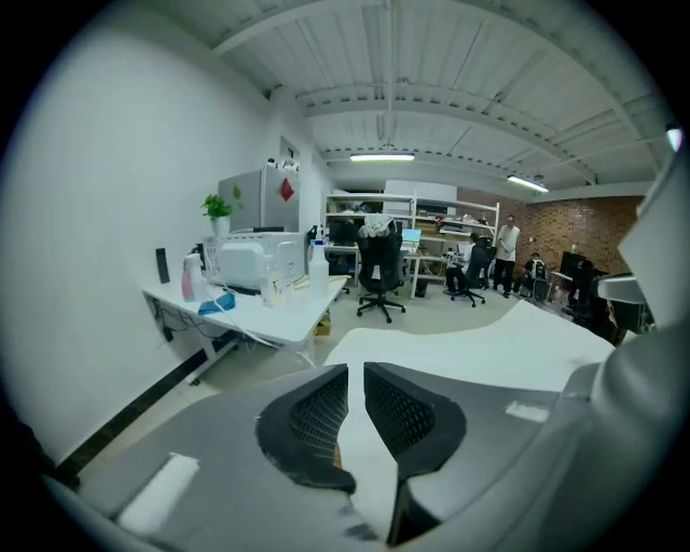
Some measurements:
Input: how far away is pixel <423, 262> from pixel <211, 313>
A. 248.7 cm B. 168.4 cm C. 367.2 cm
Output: C
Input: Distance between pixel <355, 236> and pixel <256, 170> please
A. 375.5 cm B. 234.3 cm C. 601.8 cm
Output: B
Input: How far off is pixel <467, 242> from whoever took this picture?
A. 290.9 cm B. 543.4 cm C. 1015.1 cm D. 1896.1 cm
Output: A
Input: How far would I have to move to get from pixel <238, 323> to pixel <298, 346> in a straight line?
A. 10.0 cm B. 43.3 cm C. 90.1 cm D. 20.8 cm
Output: D
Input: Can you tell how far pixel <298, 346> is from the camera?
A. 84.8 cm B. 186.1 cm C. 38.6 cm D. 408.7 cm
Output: C
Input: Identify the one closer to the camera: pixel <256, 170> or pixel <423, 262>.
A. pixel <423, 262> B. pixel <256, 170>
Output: B
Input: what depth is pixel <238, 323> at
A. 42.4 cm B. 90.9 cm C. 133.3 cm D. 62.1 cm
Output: A
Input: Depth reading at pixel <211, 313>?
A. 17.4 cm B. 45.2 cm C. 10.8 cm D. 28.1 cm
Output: B
